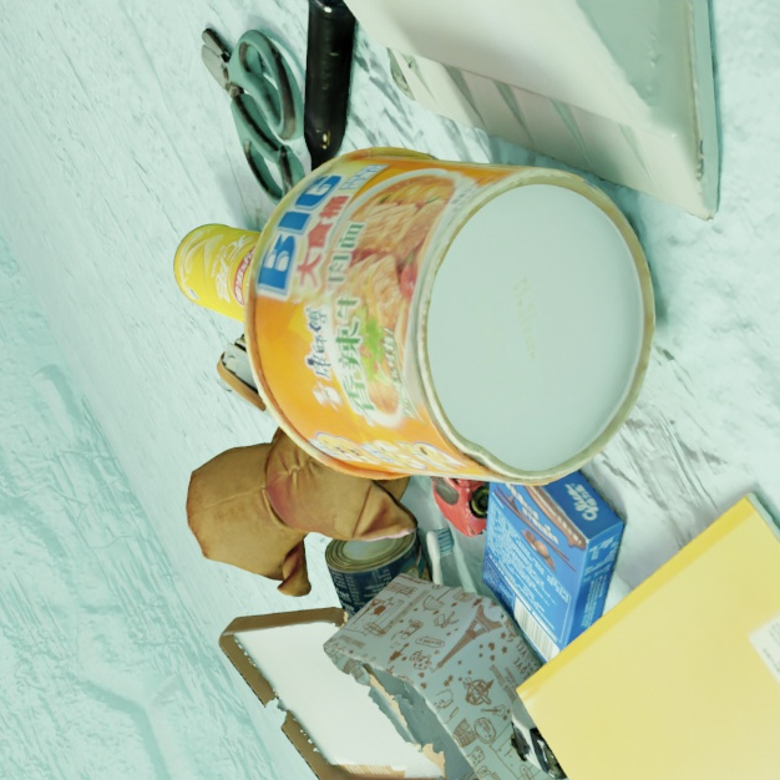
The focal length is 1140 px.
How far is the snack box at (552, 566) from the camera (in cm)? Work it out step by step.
Edges: (553, 481), (552, 657)
Real size ≈ 10.1 cm
Size in the image = sqrt((553 - 552)^2 + (657 - 481)^2) = 176 px
Depth = focal length * real size / size in the image = 1140 * 10.1 / 176 = 65.4 cm
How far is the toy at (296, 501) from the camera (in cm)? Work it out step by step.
Edges: (219, 454), (415, 530)
Real size ≈ 15.2 cm
Size in the image = sqrt((415 - 219)^2 + (530 - 454)^2) = 210 px
Depth = focal length * real size / size in the image = 1140 * 15.2 / 210 = 82.5 cm
